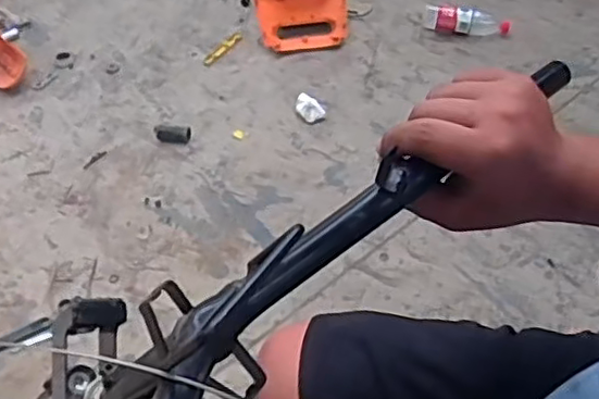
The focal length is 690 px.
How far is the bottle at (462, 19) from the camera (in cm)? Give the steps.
Endpoints: (424, 18), (511, 27)
Actual span: about 22.6 cm
Span in the image = sqrt((511 - 424)^2 + (27 - 18)^2) = 87 px
Depth = focal length * actual span / span in the image = 690 * 22.6 / 87 = 179.2 cm
